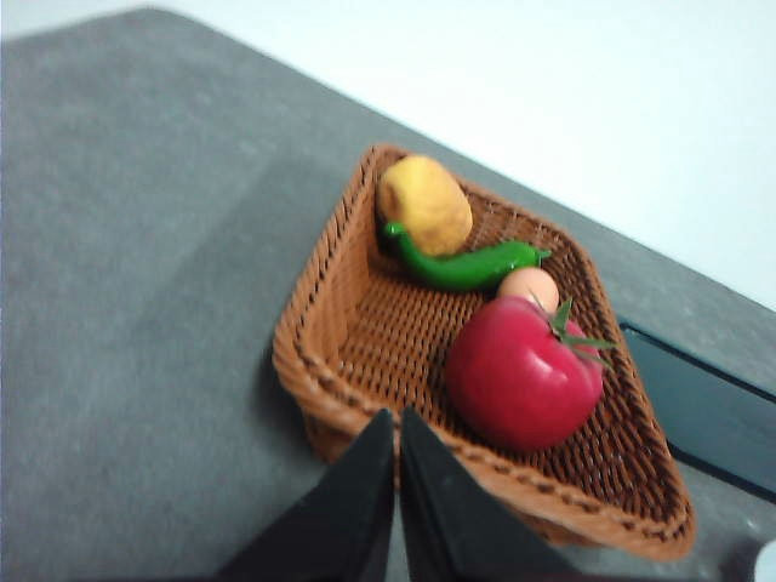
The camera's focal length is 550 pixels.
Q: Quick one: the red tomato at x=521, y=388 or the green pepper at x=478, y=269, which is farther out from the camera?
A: green pepper
